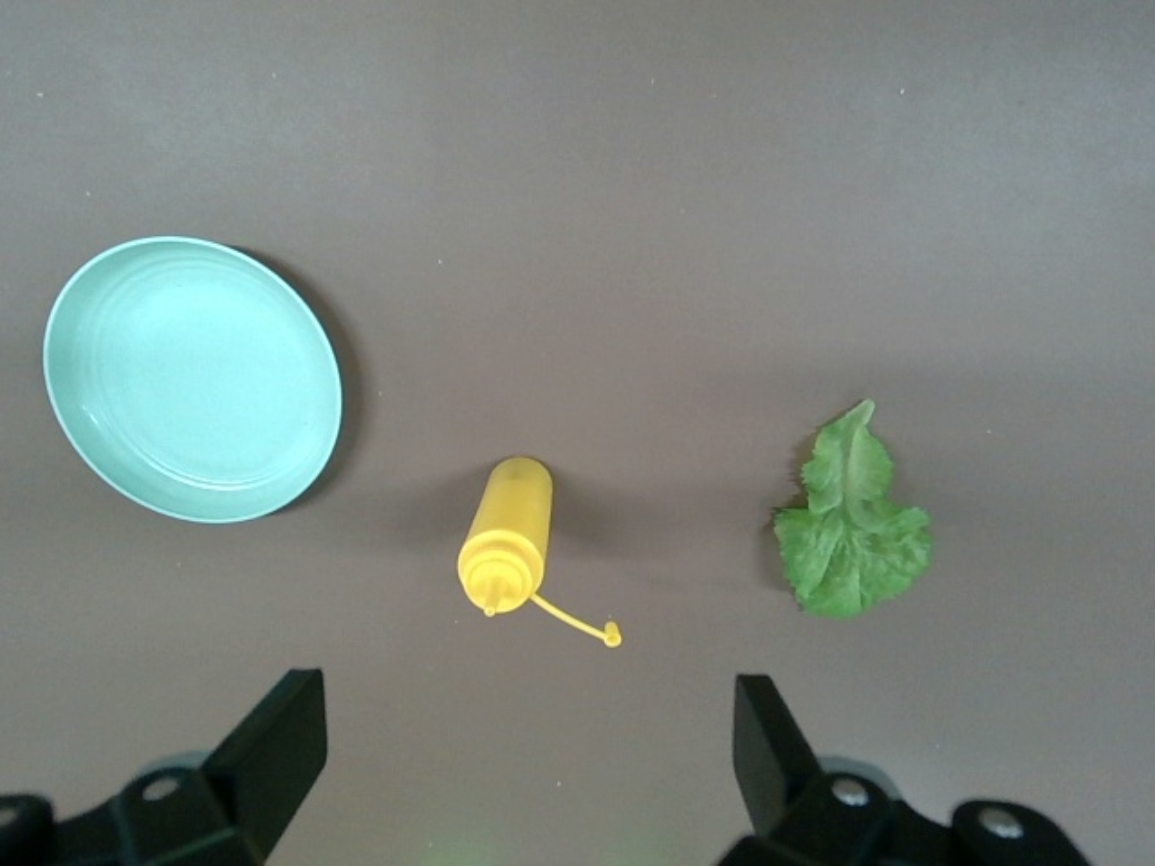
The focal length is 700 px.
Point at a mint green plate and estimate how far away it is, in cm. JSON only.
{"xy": [194, 379], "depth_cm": 48.7}
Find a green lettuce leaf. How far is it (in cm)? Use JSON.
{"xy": [856, 549], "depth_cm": 52.5}
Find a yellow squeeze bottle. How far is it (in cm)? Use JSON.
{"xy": [508, 542], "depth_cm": 38.1}
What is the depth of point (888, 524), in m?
0.508
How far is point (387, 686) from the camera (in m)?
0.570
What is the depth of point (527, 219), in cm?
46.2
